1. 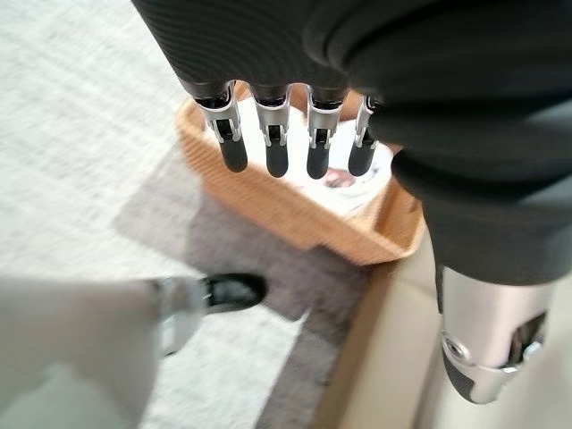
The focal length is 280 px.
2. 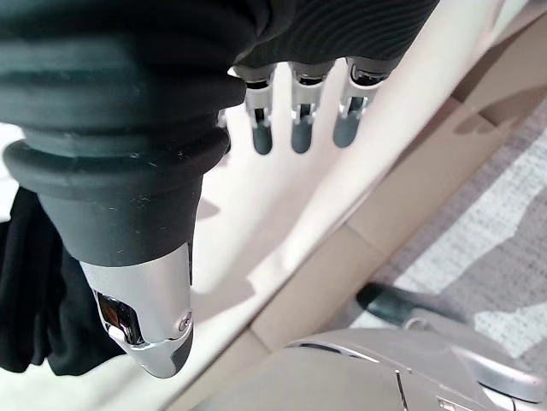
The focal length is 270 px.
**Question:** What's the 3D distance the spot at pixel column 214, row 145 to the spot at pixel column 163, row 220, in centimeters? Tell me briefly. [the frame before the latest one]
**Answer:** 24.6 cm

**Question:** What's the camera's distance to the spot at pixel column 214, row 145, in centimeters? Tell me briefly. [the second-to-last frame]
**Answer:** Close to 34.8 cm.

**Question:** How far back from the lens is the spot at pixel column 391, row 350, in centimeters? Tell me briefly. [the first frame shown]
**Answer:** It's 35.1 cm away.

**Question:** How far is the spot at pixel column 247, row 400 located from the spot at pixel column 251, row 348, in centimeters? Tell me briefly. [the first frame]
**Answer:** Around 8.6 cm.

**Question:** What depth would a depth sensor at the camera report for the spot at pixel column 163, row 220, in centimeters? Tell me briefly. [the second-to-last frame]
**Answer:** The depth is 52.7 cm.

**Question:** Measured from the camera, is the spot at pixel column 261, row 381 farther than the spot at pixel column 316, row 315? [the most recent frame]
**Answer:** no

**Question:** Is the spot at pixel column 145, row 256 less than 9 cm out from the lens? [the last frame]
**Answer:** yes

